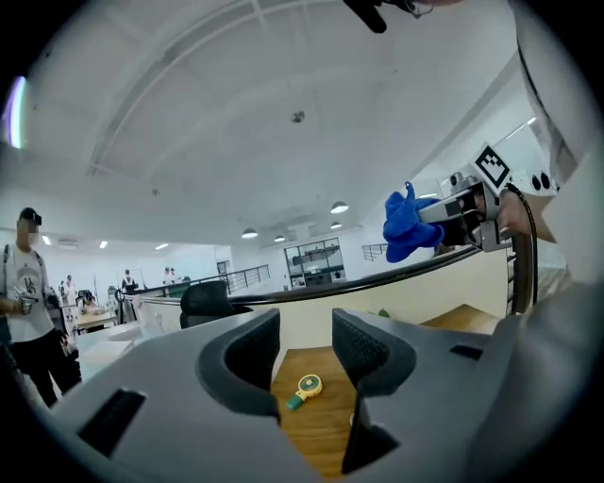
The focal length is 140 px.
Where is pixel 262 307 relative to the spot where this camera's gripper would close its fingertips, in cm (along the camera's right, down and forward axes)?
(-23.3, 30.4, 57.9)

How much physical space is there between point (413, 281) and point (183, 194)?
14.899 feet

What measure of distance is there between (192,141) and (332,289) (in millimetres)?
3268

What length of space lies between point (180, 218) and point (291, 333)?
399.1cm

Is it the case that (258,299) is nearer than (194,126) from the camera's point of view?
Yes

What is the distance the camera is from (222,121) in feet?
5.833

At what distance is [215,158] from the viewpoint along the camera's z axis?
2466 mm

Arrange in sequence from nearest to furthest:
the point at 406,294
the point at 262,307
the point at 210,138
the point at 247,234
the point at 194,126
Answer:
the point at 406,294
the point at 262,307
the point at 194,126
the point at 210,138
the point at 247,234

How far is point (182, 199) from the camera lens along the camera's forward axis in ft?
9.497

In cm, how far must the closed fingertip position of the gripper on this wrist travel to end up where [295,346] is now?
73.6

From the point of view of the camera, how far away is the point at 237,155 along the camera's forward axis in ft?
8.474

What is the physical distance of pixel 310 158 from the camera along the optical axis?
120.44 inches

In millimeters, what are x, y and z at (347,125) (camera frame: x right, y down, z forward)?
(834, -2259, 2324)

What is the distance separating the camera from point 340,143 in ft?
9.001

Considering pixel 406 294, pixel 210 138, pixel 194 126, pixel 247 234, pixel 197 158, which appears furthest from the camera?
pixel 247 234

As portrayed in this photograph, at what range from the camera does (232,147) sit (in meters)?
2.368

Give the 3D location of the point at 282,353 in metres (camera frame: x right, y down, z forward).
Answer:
(-0.125, 0.617, 0.641)

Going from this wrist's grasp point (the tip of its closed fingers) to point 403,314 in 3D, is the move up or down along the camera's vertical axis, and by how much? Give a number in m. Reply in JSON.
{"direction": "down", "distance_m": 0.315}

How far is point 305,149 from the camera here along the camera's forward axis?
2.813m

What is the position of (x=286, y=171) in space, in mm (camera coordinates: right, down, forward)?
(-484, -1710, 3344)

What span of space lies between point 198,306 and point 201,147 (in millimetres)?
2991

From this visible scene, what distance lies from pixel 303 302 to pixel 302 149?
10.252 feet

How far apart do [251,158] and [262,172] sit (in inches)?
20.36

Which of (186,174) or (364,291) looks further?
(186,174)

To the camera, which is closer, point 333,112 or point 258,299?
point 258,299

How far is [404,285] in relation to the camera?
0.579 metres

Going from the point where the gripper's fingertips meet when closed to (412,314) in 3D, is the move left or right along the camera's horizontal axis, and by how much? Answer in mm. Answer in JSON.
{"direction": "right", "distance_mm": 521}
